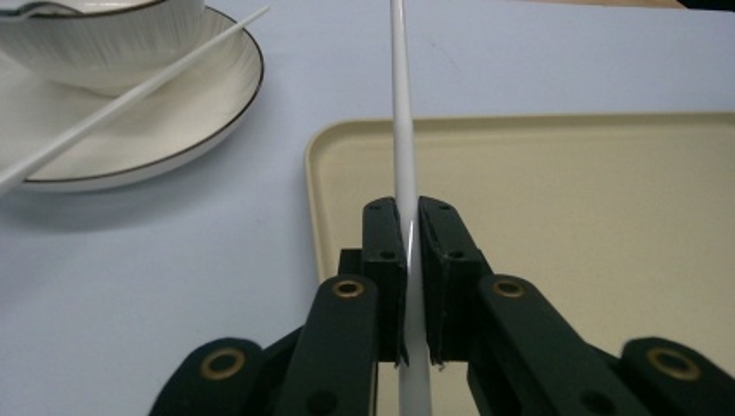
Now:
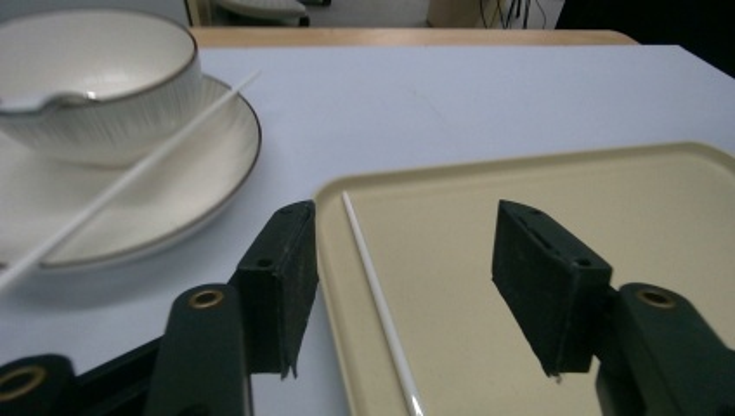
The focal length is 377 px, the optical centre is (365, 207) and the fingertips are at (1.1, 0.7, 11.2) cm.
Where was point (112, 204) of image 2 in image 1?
[105, 129]
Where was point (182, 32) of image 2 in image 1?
out of view
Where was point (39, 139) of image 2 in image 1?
[30, 54]
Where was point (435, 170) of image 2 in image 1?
[444, 122]
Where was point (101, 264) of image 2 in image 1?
[86, 184]
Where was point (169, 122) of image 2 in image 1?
[167, 49]
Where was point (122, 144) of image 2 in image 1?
[116, 67]
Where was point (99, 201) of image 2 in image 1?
[90, 122]
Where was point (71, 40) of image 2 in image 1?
out of view
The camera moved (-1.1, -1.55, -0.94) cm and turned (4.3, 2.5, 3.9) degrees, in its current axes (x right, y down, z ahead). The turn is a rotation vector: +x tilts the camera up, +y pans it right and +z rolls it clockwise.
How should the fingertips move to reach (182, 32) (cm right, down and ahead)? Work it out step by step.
Match in image 1: out of view, so can't triangulate
Depth ≈ 24.0 cm
Right of the camera ≈ -11.8 cm
Down from the camera ≈ -11.3 cm
From the fingertips = (right, down, depth) − fingertips = (-11.8, -11.3, 24.0) − (1.1, 0.7, 11.2) = (-12.9, -12.0, 12.8) cm
Between the fingers? no
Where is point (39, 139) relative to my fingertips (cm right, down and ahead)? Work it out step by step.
Match in image 1: (30, 54)
Lens distortion: small
Without the rotation = (30, 54) rotated by (-4.3, -2.5, -3.9) degrees = (0, 104)
Shift in x = 0 − 39 = -39 px
Pixels from centre = 0 − 365 = -365 px
Depth = (focal length × move right − pixels from centre × move ahead) ÷ shift = (377 × (-1.1) − (-365) × (-0.94)) ÷ (-39) = (-414.7 − 343.1) ÷ (-39) = -757.8 ÷ (-39) = 19.4 cm
Right of the camera ≈ -17.0 cm
Down from the camera ≈ -3.5 cm
From the fingertips = (right, down, depth) − fingertips = (-17.0, -3.5, 19.4) − (1.1, 0.7, 11.2) = (-18.1, -4.2, 8.2) cm
Between the fingers? no
